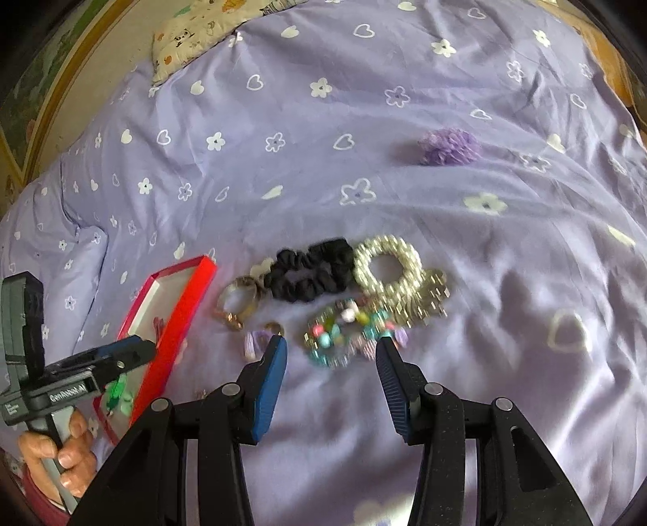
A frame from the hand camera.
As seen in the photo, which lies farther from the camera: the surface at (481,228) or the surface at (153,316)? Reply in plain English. Looks like the surface at (153,316).
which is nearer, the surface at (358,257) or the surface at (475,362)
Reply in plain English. The surface at (475,362) sits closer.
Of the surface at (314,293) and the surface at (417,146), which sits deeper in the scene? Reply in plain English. The surface at (417,146) is further.
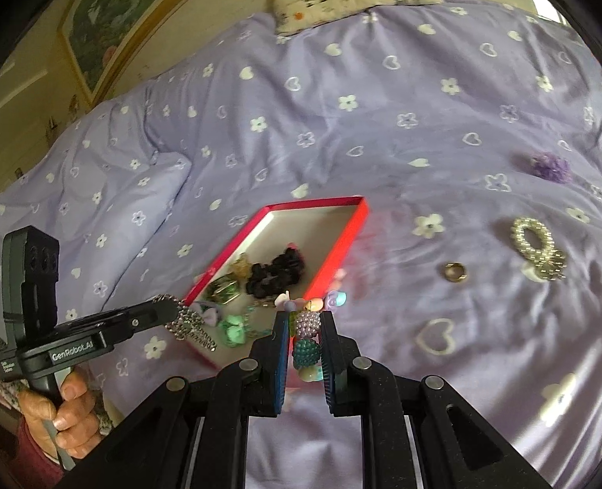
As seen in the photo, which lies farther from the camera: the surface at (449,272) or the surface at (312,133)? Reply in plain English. Looks like the surface at (312,133).
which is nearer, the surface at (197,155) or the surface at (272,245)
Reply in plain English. The surface at (272,245) sits closer.
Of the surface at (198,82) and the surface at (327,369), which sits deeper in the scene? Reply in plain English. The surface at (198,82) is further.
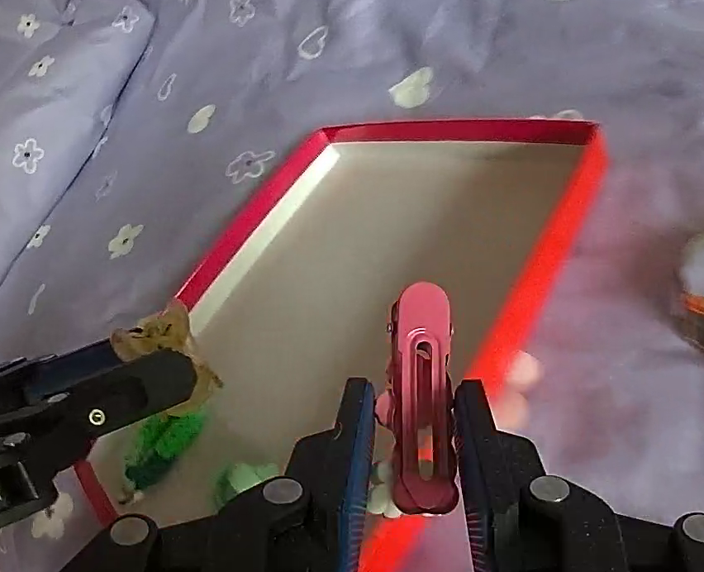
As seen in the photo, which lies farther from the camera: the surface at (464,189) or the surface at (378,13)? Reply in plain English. Looks like the surface at (378,13).
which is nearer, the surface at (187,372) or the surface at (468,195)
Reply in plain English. The surface at (187,372) sits closer.
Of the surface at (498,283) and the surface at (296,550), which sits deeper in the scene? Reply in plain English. The surface at (498,283) is further.
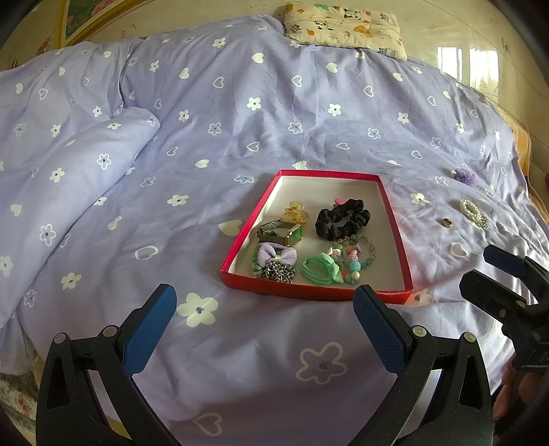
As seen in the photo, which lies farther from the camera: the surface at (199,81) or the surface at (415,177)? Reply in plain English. Looks like the surface at (199,81).
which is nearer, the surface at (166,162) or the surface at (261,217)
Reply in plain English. The surface at (261,217) sits closer.
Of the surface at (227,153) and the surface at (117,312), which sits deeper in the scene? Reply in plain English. The surface at (227,153) is further.
